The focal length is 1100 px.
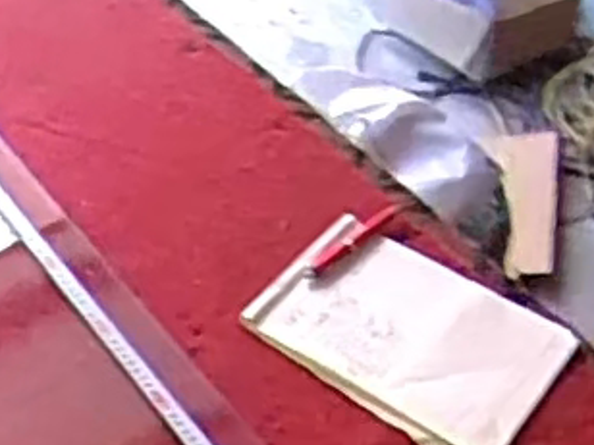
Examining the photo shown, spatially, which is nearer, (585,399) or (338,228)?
(585,399)

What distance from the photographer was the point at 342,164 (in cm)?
122.5

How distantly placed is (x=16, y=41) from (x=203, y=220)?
37.8 centimetres

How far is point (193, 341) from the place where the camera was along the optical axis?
1.027 m

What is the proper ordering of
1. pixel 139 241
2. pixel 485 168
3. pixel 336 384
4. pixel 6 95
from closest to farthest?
1. pixel 336 384
2. pixel 139 241
3. pixel 6 95
4. pixel 485 168

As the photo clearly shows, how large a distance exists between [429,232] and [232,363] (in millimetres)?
272

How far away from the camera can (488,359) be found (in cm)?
102.0

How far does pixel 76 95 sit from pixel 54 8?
0.615ft

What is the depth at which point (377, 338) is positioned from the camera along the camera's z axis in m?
1.034

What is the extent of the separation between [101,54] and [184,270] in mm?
382

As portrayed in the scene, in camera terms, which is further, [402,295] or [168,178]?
[168,178]

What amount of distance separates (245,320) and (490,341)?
229mm

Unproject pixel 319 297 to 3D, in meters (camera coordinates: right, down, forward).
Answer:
(0.021, 0.072, 1.064)

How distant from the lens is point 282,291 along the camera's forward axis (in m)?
1.068

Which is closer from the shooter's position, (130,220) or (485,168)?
(130,220)

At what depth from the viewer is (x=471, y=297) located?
1086mm

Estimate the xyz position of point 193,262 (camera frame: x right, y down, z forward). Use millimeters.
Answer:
(-104, 41, 1106)

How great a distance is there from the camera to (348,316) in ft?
3.441

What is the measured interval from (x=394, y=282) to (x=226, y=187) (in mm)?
217

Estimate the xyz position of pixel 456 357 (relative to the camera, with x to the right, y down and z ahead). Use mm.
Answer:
(145, 124, 1020)

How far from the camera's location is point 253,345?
1028 millimetres

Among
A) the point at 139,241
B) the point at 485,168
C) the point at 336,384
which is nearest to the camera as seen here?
the point at 336,384

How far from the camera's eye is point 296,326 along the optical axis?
40.92 inches
